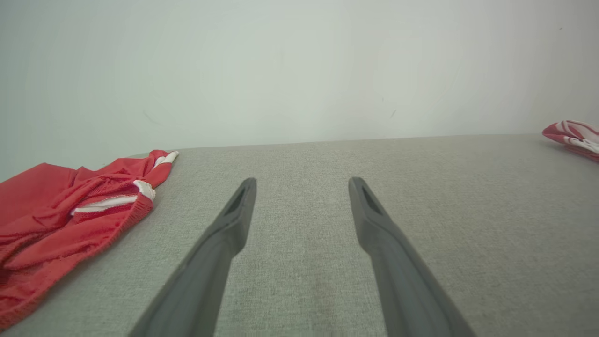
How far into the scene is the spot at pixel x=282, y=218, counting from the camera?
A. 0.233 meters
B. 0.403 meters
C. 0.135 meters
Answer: A
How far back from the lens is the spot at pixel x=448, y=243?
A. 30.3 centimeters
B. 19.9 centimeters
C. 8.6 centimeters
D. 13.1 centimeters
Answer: B
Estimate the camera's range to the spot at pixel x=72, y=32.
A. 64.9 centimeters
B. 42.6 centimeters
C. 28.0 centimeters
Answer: B
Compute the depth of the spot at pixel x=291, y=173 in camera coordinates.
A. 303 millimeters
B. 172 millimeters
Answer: A
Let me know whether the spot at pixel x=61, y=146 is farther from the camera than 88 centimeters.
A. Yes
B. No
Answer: B
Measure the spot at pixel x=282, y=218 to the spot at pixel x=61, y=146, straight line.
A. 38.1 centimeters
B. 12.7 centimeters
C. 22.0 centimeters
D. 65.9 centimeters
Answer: D
